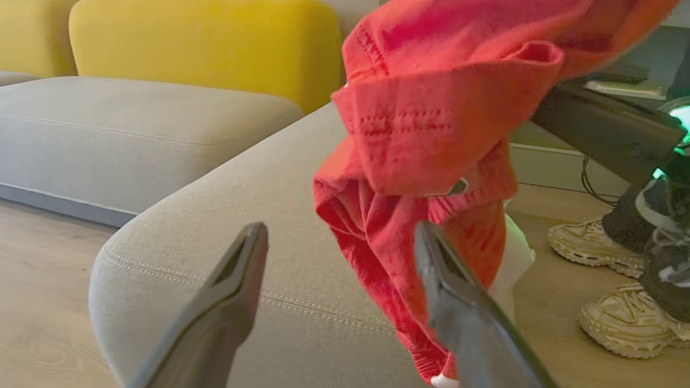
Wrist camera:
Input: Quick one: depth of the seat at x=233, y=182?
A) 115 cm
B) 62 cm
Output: B
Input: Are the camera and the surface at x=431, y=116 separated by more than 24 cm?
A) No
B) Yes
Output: A
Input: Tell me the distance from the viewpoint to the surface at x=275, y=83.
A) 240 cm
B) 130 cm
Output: B
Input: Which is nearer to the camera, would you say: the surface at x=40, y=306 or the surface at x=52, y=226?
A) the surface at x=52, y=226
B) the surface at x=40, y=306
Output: B
